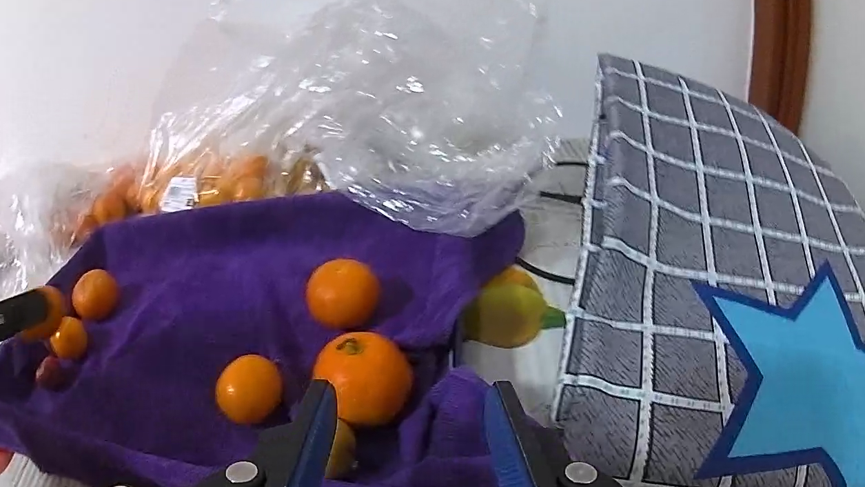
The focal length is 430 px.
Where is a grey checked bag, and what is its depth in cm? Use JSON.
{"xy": [699, 188], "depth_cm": 22.4}
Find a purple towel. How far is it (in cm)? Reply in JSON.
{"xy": [209, 282], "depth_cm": 28.4}
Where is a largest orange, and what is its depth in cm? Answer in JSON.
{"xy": [369, 372], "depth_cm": 16.8}
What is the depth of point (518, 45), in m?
0.21
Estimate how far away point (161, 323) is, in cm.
25.6
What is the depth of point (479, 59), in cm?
23.2
